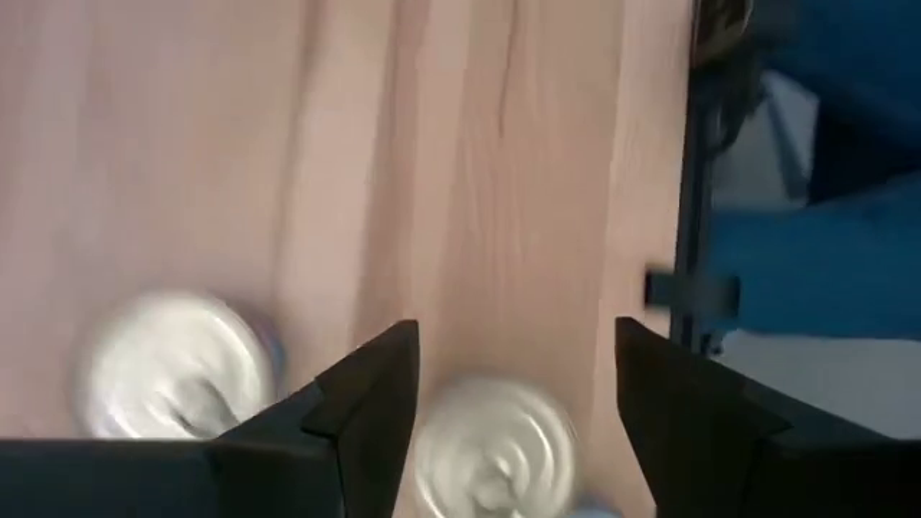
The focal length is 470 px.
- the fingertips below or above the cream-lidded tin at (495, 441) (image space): above
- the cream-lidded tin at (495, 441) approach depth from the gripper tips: 80 mm
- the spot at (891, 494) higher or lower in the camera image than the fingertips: lower
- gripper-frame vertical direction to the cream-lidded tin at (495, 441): down
